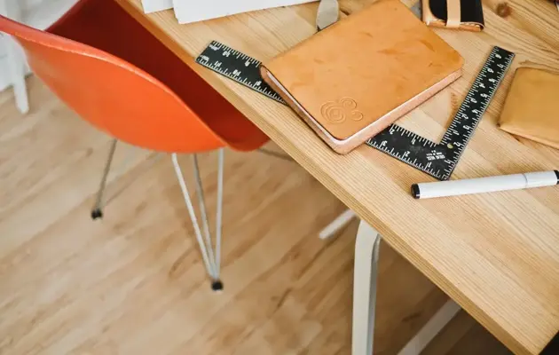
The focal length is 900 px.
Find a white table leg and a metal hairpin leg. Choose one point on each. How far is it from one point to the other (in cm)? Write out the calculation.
White table leg: pixel (17, 74), depth ≈ 232.5 cm
Metal hairpin leg: pixel (207, 238), depth ≈ 216.6 cm
Offset in the image plane ≈ 65.4 cm
Depth offset = 232.5 - 216.6 = 15.9 cm
Straight-line distance = sqrt(offset in the image plane^2 + depth offset^2) = sqrt(65.4^2 + 15.9^2) = 67.3 cm
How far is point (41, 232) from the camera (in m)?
2.208
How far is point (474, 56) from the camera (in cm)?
154.4
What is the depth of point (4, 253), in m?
2.169
